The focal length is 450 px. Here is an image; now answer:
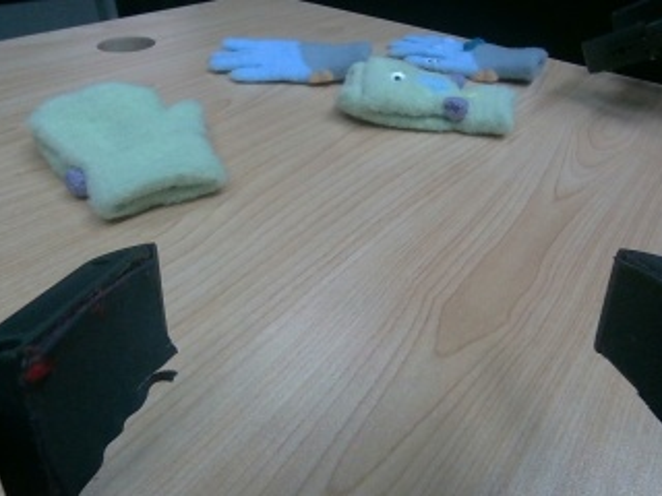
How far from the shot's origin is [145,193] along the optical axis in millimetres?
205

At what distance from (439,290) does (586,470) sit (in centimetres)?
7.7

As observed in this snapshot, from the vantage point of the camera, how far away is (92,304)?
7.0cm

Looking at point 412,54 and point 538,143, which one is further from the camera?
point 412,54

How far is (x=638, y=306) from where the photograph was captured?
0.257ft

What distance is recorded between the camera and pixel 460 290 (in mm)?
179

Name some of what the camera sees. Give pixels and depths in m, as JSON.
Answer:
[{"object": "face mitten", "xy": [423, 96], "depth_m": 0.282}, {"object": "plain mitten", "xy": [123, 149], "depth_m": 0.223}]

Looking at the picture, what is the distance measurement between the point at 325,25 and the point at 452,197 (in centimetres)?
33.7

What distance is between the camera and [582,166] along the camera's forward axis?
0.262 m

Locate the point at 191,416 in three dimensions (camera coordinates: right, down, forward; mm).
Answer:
(-42, 50, 135)

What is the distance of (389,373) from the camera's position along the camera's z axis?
14.8 centimetres

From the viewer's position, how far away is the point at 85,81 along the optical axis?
0.341 metres

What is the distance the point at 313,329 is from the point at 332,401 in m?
0.030

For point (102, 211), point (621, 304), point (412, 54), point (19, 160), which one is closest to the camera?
point (621, 304)

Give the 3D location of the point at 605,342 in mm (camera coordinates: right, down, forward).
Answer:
(55, 19, 88)

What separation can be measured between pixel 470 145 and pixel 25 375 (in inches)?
10.45

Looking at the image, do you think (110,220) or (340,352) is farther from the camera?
(110,220)

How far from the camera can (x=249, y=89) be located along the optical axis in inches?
13.21
